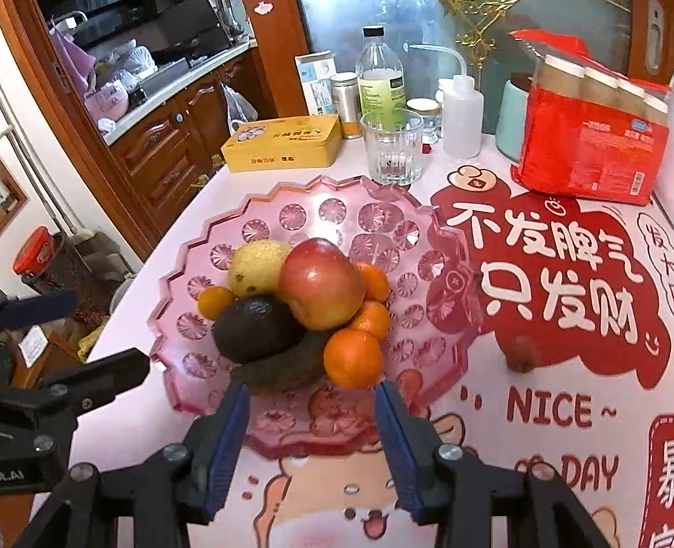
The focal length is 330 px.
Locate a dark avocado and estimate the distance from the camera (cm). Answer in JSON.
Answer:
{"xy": [254, 332], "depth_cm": 24.4}

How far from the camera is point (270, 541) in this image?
0.603 feet

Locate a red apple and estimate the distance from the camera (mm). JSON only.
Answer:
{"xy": [321, 284], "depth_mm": 226}

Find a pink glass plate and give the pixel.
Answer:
(310,214)

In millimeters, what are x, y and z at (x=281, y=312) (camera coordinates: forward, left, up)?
(258, 44, -31)

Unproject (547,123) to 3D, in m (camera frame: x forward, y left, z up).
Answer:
(0.321, -0.269, 0.197)

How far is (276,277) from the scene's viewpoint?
0.268 meters

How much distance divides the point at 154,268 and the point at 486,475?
0.444 metres

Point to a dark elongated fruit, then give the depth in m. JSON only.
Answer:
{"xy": [279, 369], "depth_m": 0.237}

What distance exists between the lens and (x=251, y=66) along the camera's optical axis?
169.5 cm

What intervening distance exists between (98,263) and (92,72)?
84.7 centimetres

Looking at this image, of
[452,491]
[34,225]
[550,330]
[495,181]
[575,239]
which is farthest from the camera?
[34,225]

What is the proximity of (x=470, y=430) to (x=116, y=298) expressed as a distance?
1409mm

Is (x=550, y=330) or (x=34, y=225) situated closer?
(x=550, y=330)

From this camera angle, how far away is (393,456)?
0.282 ft

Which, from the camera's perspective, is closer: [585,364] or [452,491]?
[452,491]

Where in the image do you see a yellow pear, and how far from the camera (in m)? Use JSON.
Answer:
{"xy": [254, 264], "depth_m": 0.267}

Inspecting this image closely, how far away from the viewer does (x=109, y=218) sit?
1.000m

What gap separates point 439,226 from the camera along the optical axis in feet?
0.920

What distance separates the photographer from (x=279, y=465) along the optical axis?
0.225 m

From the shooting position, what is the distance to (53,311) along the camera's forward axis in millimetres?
145

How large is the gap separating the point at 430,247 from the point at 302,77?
41.5 centimetres
